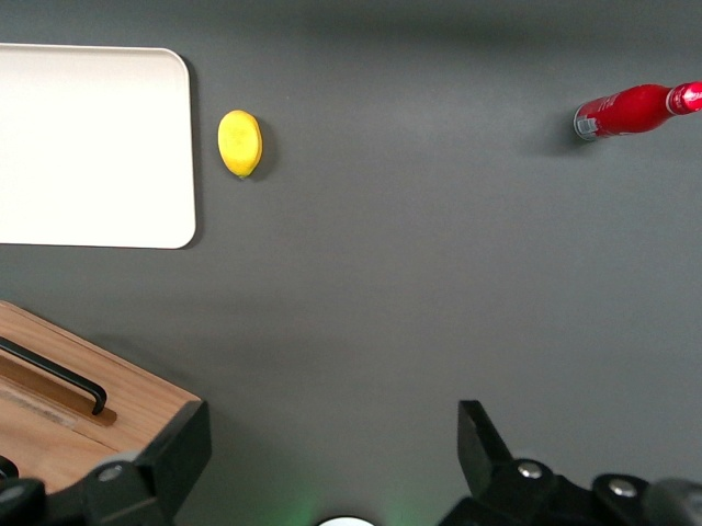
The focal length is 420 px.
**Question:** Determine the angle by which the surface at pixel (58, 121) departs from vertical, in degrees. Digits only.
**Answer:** 89

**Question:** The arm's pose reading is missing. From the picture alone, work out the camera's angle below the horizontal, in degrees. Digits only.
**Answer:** 79

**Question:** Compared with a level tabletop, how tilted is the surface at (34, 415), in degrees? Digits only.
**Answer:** 88

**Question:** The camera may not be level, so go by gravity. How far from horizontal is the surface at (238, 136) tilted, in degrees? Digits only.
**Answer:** 1

